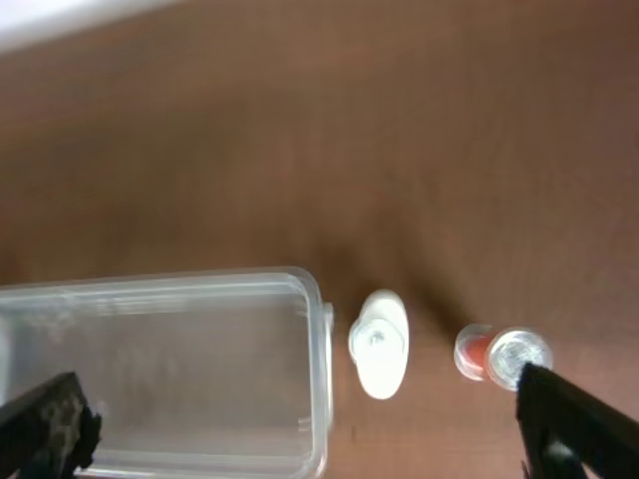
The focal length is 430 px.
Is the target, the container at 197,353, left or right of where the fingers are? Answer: Left, I think.
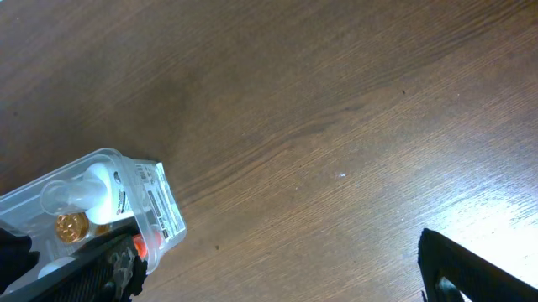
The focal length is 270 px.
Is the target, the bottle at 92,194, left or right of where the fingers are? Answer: Left, I think.
